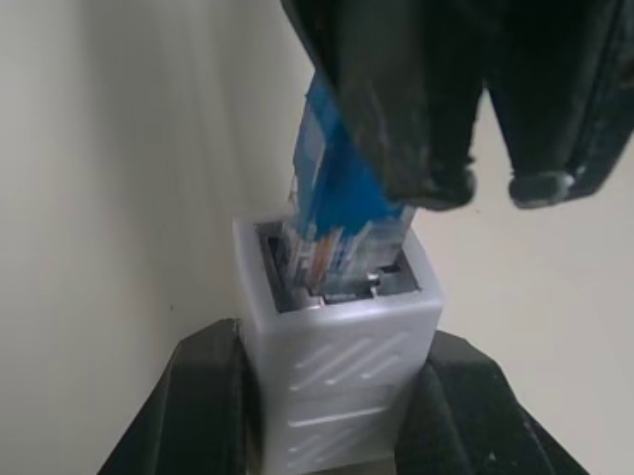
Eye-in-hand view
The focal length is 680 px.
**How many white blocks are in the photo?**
There is one white block.

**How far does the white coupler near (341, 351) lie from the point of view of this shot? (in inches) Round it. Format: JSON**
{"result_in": 3}

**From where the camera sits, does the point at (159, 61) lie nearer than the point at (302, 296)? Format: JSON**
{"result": false}

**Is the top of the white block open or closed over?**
Open, with a socket

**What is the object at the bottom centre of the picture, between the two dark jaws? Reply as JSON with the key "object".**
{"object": "white plastic block with a socket in its top"}

